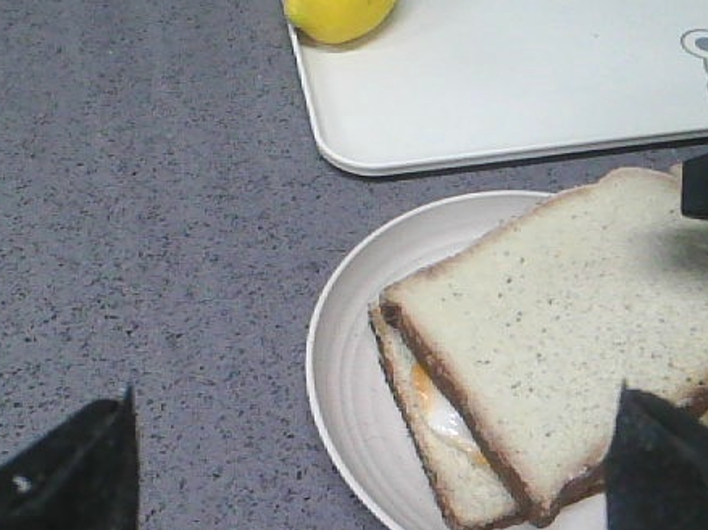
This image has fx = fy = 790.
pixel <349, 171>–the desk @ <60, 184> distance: 15.5 cm
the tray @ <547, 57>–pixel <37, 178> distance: 31.5 cm
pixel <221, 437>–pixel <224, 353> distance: 4.2 cm
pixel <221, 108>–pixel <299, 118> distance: 4.7 cm
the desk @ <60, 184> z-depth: 42.8 cm
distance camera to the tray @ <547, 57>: 50.6 cm
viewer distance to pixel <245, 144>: 45.1 cm
